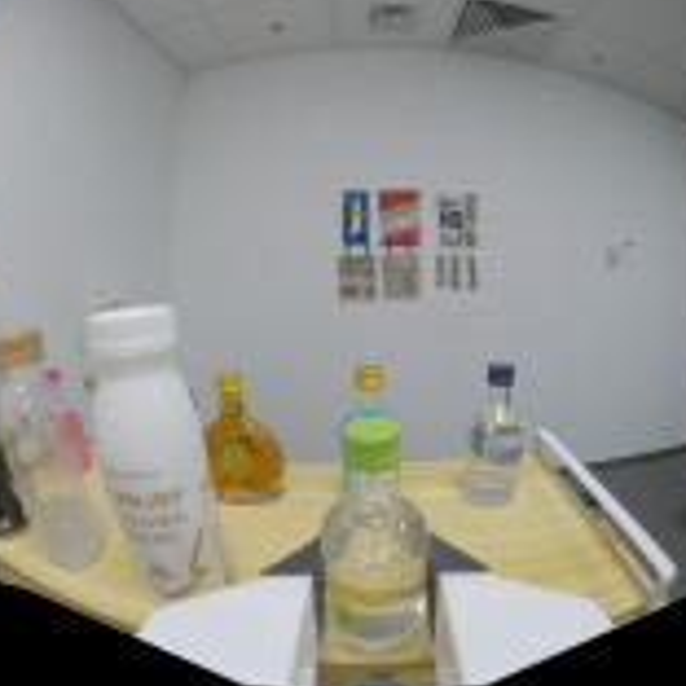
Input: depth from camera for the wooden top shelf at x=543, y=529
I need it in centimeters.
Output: 20.1 centimeters.
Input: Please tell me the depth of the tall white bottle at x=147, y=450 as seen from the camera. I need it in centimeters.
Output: 13.0 centimeters.
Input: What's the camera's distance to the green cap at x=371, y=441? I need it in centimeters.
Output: 10.4 centimeters.
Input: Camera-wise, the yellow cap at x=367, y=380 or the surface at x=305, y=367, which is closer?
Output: The yellow cap at x=367, y=380.
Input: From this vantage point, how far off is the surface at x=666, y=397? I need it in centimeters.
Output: 188.4 centimeters.
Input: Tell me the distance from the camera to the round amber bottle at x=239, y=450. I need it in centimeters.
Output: 24.9 centimeters.
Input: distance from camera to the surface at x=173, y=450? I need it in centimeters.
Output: 13.7 centimeters.
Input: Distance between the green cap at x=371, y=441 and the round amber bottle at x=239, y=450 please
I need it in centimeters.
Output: 17.1 centimeters.
